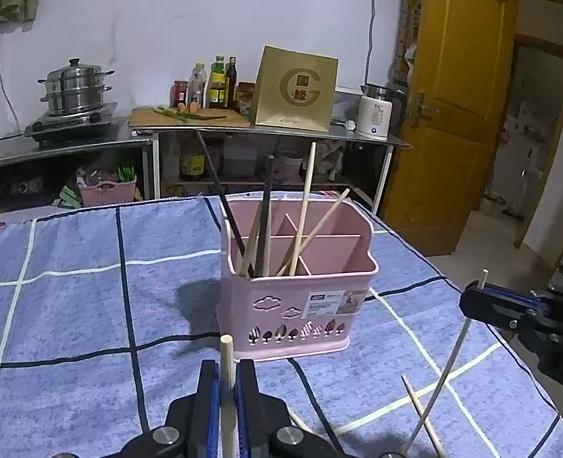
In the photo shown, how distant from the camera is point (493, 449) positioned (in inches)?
10.10

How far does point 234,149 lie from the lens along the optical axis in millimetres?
1545

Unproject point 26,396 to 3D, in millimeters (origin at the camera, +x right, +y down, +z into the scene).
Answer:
(-244, 155, 222)

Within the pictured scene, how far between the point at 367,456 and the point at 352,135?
1295 mm

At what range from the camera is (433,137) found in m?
1.582

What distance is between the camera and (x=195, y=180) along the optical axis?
1.538 m

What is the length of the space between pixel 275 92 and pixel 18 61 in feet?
3.922

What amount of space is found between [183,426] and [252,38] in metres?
1.681

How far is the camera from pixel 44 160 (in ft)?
3.467

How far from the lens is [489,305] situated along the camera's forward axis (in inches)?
6.62

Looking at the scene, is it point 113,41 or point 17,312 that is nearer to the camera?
point 17,312

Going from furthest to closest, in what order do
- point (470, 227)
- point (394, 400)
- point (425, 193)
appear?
point (470, 227) > point (425, 193) > point (394, 400)

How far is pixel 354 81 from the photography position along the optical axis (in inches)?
67.28

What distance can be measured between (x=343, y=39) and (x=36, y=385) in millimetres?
1866

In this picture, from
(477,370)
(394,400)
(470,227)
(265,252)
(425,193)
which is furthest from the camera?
(470,227)

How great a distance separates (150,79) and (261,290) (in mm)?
1444

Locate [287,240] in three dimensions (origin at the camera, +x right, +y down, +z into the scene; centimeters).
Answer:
(0.6, 1.1, 32.6)

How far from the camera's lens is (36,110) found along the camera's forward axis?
1201 mm

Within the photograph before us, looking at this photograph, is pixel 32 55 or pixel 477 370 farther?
pixel 32 55

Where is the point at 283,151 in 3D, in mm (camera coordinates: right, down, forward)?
(20, -396, 1680)

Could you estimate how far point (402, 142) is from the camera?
4.748 feet

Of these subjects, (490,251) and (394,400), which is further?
(490,251)

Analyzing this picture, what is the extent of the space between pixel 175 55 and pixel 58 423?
1542 millimetres
